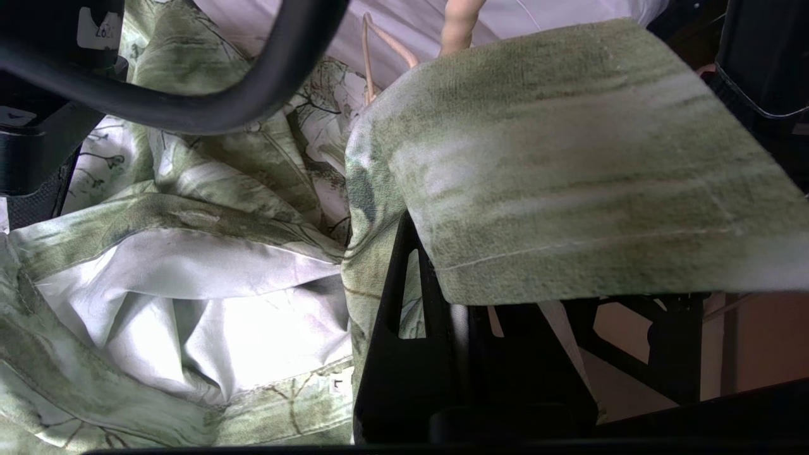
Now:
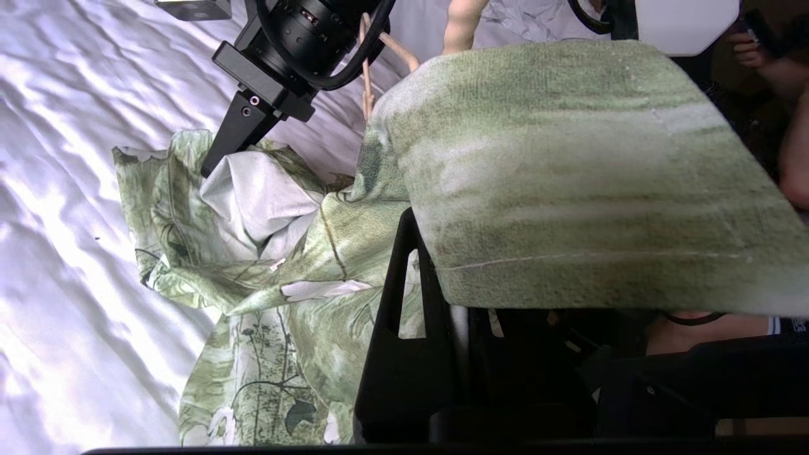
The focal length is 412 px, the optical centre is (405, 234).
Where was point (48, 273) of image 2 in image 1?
out of view
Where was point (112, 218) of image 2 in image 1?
out of view
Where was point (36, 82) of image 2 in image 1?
out of view
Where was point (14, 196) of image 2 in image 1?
out of view
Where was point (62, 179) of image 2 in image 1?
out of view
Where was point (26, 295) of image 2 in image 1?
out of view
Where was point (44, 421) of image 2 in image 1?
out of view
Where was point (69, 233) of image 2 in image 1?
out of view
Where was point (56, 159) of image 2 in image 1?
out of view
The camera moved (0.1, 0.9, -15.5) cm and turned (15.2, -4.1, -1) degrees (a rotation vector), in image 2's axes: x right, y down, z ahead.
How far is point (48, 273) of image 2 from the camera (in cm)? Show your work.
Same point in image 1: out of view, so can't triangulate
Depth by eye ≈ 33.7 cm
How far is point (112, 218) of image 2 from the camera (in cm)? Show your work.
Same point in image 1: out of view, so can't triangulate
Depth by eye ≈ 38.3 cm
